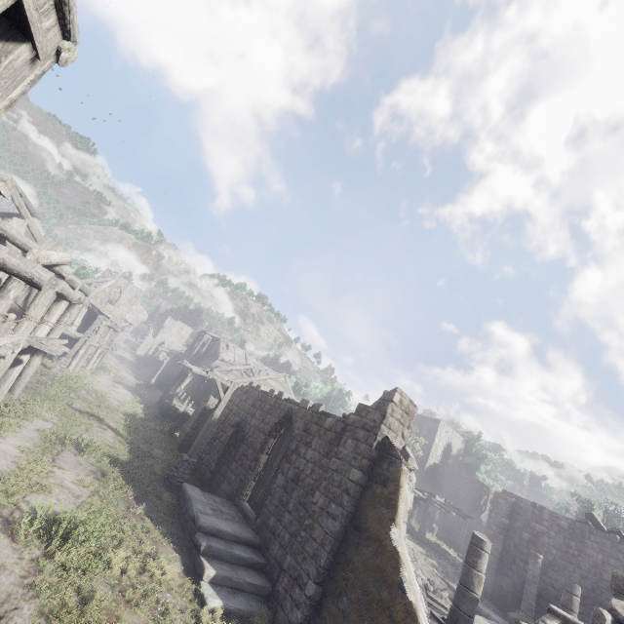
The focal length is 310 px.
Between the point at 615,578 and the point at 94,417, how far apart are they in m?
19.4

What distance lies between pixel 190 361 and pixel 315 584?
46.6 meters

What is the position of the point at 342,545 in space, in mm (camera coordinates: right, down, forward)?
(812, 6175, 8250)

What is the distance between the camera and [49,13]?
4.73 meters

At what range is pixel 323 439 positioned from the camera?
11.2 metres

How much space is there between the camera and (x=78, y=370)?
2778 cm

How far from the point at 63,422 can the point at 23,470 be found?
538 cm

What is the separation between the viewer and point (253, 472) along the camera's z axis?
13.3 metres

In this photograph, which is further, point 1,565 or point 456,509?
point 456,509

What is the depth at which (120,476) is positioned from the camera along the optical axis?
1048 cm

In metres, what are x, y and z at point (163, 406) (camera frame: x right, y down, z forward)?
(-13.31, 8.42, 27.92)

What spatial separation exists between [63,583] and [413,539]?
74.4 ft

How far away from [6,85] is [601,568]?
100 ft

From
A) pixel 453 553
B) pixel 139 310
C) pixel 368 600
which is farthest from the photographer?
pixel 139 310

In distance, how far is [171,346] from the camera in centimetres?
7294

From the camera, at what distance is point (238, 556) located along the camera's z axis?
9266mm

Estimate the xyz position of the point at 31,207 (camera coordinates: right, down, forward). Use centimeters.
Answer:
(-1817, -679, 2022)

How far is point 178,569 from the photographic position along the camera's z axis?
26.8 feet

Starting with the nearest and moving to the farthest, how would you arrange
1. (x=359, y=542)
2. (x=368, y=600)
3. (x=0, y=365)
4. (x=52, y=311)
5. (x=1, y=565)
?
(x=1, y=565), (x=368, y=600), (x=359, y=542), (x=0, y=365), (x=52, y=311)

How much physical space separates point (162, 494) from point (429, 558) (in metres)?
17.5

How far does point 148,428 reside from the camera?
20.2m

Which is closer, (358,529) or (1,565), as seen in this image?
(1,565)

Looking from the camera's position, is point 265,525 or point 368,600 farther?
point 265,525
